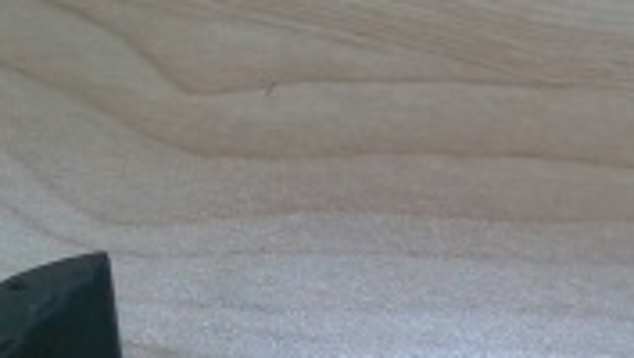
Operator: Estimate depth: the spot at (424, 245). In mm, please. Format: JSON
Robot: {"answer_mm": 112}
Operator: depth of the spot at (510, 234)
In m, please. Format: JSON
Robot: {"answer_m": 0.112}
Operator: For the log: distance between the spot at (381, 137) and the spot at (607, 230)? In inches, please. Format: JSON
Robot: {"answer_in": 1.5}
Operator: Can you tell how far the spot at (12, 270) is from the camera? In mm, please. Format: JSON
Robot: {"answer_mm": 118}
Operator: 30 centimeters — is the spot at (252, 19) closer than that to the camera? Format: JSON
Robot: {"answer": true}
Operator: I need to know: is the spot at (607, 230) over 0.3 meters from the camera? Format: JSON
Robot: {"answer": false}
